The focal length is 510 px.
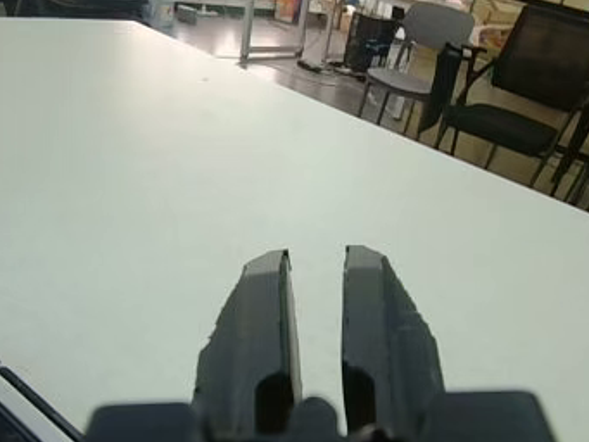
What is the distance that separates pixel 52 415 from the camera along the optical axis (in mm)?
185

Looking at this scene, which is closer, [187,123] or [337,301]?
[337,301]

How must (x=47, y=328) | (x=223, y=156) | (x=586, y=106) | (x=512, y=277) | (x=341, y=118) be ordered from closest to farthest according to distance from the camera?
(x=47, y=328)
(x=512, y=277)
(x=223, y=156)
(x=341, y=118)
(x=586, y=106)

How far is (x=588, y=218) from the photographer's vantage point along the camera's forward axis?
21.25 inches

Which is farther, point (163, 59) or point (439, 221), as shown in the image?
point (163, 59)

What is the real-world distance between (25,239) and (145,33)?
2.252 ft

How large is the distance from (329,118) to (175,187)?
31.5 cm

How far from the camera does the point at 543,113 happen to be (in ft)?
8.636

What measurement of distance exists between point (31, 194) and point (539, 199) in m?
0.496

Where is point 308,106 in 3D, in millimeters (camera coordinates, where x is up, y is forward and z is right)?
(154, 718, 20)

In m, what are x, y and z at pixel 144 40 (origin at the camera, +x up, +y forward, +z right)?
(0.285, 0.876, -0.238)

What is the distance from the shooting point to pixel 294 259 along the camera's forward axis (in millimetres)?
357

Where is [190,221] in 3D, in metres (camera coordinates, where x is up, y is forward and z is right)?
(-0.001, 0.378, -0.075)

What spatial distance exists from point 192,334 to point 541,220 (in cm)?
39.2

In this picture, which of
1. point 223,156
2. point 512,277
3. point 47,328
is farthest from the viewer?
point 223,156

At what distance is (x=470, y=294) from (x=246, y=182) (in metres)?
0.215

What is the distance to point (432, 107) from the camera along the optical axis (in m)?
2.609

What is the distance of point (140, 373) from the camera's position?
237 mm

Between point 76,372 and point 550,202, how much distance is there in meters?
0.511

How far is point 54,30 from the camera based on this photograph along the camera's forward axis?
2.668ft

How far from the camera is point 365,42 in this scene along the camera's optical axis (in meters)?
4.447

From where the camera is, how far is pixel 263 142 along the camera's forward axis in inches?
22.08

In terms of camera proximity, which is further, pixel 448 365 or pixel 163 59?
pixel 163 59
